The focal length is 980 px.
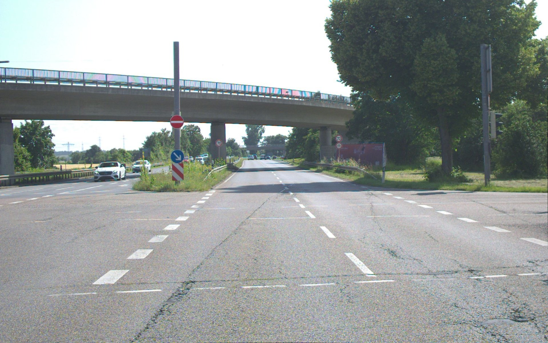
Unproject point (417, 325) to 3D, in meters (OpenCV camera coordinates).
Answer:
(1.30, 1.40, 8.77)

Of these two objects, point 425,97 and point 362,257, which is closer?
point 362,257

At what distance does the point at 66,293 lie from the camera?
10931mm

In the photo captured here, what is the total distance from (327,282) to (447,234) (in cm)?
755

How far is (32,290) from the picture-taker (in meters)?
11.0

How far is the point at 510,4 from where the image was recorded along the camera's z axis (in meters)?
50.1

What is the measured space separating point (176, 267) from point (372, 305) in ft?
13.3

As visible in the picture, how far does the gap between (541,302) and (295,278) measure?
319 centimetres

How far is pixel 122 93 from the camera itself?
2973 inches

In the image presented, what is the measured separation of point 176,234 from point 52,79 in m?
53.8

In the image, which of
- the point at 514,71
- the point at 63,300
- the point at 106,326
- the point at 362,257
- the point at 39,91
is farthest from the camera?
the point at 39,91

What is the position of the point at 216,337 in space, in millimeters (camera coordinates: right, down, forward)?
(-471, 1408, 8202)

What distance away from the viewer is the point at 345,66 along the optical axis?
175ft

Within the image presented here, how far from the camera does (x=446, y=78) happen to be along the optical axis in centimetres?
4954

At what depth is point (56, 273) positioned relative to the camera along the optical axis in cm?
1271

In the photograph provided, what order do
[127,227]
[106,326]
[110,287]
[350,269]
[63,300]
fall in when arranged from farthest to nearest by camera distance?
1. [127,227]
2. [350,269]
3. [110,287]
4. [63,300]
5. [106,326]

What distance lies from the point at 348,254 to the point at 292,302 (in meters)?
4.92

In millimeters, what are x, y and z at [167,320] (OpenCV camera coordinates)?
(-971, 1395, 9039)

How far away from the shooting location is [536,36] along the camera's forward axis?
53001 millimetres

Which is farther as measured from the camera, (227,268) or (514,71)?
(514,71)

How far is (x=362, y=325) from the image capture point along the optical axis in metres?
8.83

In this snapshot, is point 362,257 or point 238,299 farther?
point 362,257

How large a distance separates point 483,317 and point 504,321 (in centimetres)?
29
